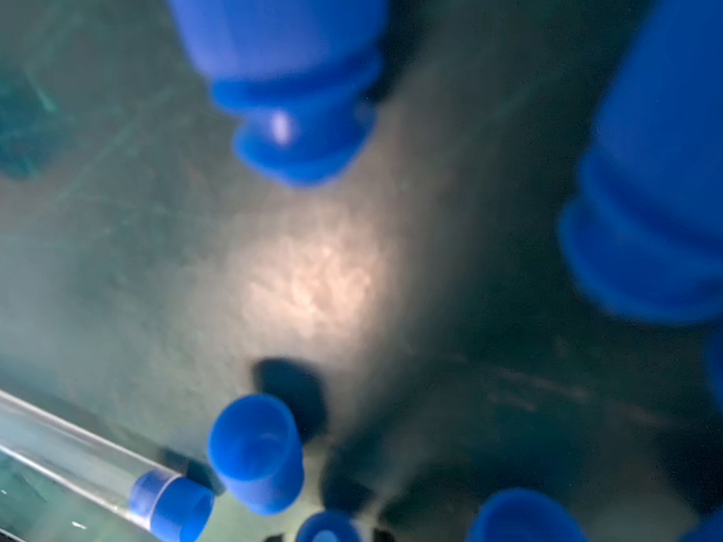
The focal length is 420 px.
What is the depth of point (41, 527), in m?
0.315
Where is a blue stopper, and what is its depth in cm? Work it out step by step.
Location: (253, 435)
Opposite edges: (242, 398), (271, 514)
Size in the image = √((271 - 242)² + (514 - 398)²) = 120 px
True size ≈ 2.1 cm
Distance = focal length · true size / size in the image = 420 · 2.1 / 120 = 7.3 cm
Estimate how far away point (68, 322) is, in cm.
9.5
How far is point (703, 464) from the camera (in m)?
0.051
